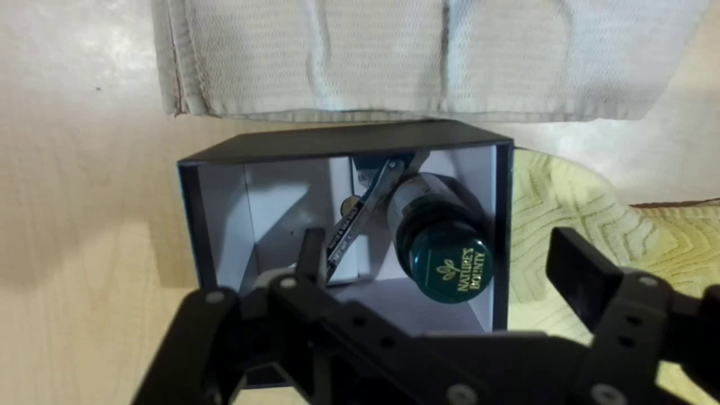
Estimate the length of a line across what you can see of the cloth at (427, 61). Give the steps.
Physical span ≈ 33.7 cm
Endpoints: (157, 61), (678, 61)
Span in the image = 678 - 157 = 521 px
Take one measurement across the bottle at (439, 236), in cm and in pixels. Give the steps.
Physical span ≈ 4.6 cm
Endpoints: (396, 251), (479, 224)
Span in the image = √((479 - 396)² + (251 - 224)²) = 87 px
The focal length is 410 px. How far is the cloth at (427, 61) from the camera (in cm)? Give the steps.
Depth = focal length · physical span / span in the image = 410 · 33.7 / 521 = 26.5 cm
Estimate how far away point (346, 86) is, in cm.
26.5
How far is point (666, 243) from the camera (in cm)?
28.4
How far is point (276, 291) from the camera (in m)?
0.11
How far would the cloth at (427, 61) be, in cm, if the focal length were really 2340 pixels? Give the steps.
Depth = focal length · physical span / span in the image = 2340 · 33.7 / 521 = 151.4 cm
